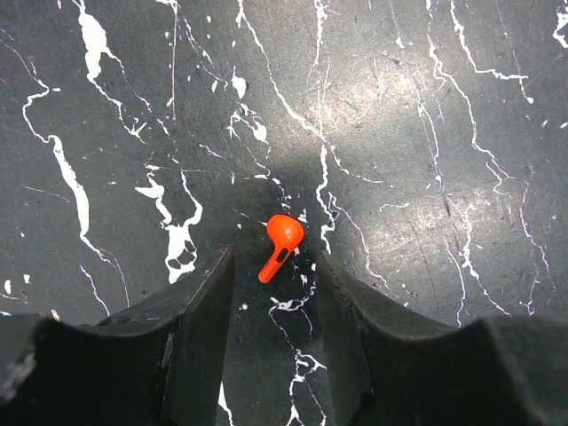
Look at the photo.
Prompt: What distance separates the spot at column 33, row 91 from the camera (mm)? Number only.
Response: 159

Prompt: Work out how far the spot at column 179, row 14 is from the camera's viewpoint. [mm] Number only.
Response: 149

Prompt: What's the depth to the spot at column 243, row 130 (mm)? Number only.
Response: 154

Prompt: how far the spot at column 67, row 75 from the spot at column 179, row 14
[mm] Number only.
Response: 59

